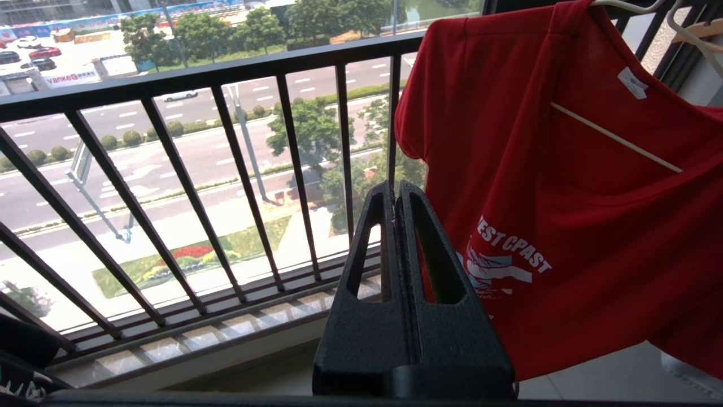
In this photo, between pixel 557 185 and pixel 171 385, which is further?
pixel 171 385

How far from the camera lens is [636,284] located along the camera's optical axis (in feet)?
1.414

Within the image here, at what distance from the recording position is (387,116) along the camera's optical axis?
0.901 metres

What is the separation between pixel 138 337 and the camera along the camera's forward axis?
108.3cm

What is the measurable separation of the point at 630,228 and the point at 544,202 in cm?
9.1

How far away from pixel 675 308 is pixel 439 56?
0.394 meters

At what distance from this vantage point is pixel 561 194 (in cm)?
43.5

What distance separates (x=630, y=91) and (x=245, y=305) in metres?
1.096

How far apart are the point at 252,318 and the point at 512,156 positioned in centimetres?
100.1

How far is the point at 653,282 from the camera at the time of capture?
0.420 meters

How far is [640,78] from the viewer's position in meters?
0.344

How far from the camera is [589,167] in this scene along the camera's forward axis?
1.333 feet

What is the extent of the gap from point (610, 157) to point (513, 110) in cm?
11.3

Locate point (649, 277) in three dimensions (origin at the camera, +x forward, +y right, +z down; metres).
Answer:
(0.420, 0.329, 0.079)

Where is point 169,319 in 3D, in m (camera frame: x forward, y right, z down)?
(1.109, -0.584, 0.335)

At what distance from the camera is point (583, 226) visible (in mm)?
418

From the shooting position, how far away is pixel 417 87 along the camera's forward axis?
445 mm

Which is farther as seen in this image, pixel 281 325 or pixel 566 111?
pixel 281 325

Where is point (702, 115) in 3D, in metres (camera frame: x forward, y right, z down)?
(0.337, 0.313, -0.086)

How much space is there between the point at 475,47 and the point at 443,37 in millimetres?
38
